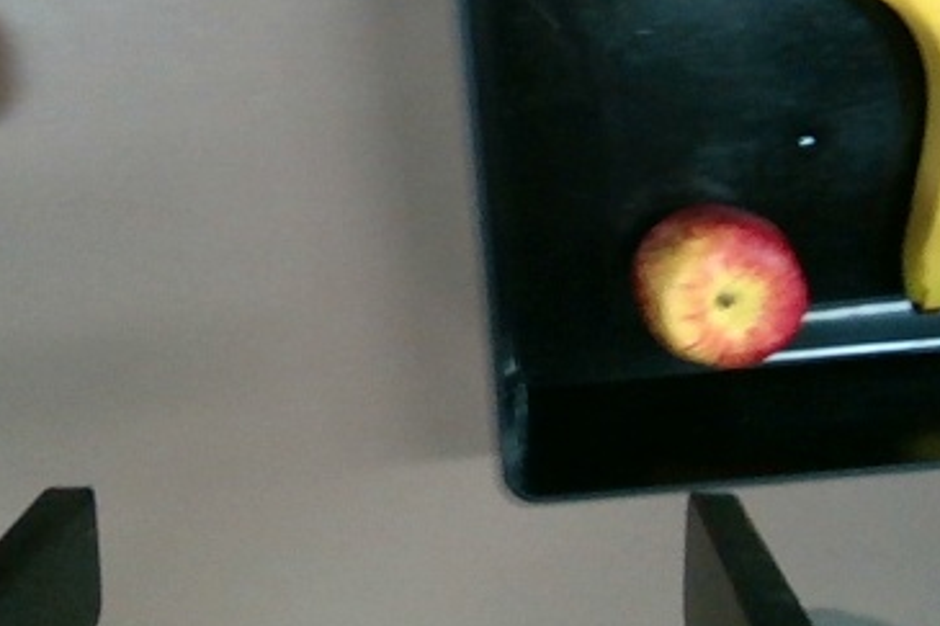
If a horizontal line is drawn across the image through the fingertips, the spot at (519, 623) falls below it.
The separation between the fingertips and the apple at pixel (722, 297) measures 29.1 cm.
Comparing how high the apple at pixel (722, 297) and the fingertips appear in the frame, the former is higher.
